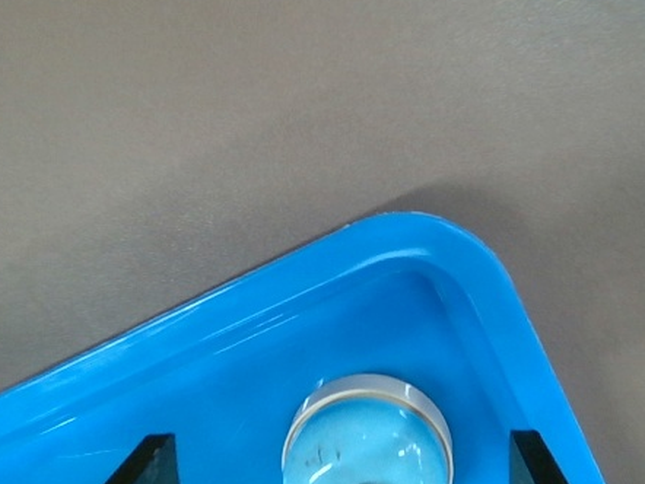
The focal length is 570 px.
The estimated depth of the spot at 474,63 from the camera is 19.0 centimeters.
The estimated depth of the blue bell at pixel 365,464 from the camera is 18.5 centimeters.
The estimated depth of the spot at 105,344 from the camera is 20.0 centimeters.
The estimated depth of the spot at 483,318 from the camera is 17.4 centimeters.
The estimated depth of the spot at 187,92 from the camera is 21.0 centimeters.
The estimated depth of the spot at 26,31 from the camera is 21.7 centimeters.
